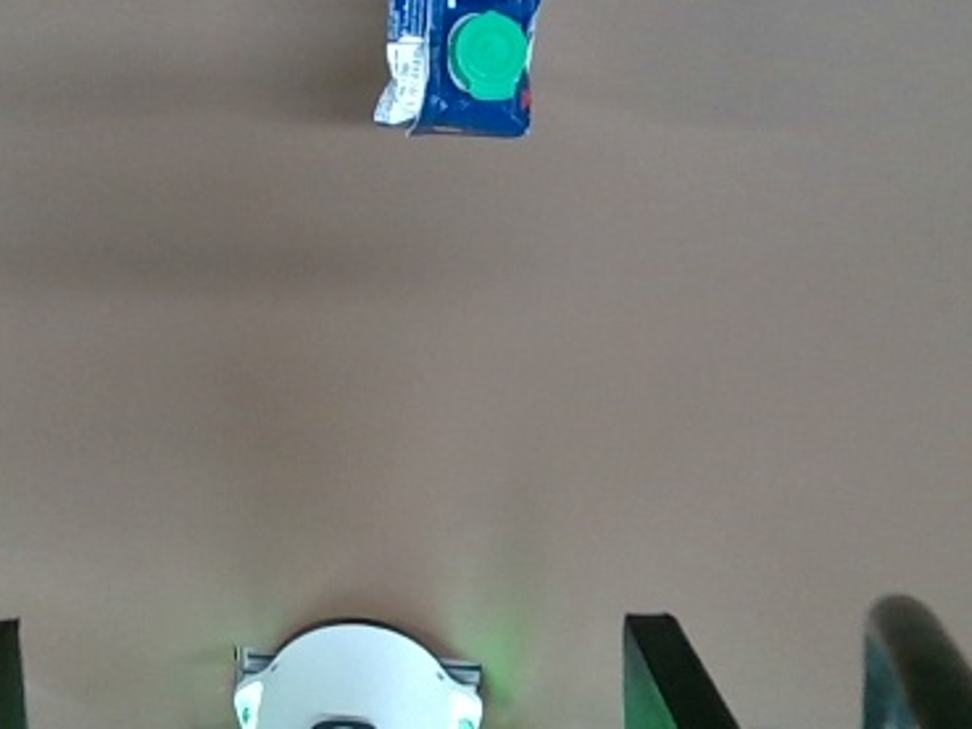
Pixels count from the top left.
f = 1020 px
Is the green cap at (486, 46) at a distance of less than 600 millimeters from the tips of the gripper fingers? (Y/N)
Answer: Y
